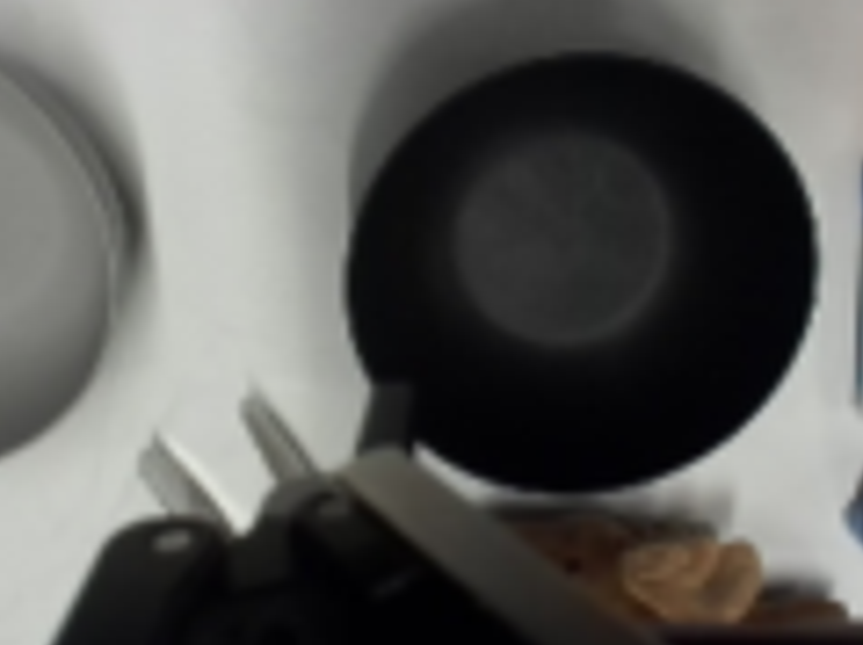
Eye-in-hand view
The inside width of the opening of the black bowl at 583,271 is 16.2 centimeters.
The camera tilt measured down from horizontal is 69 degrees.
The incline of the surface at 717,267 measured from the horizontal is 58 degrees.
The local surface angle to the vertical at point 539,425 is 25 degrees.
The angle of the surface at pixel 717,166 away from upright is 27 degrees.
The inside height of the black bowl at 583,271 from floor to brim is 5.6 centimeters.
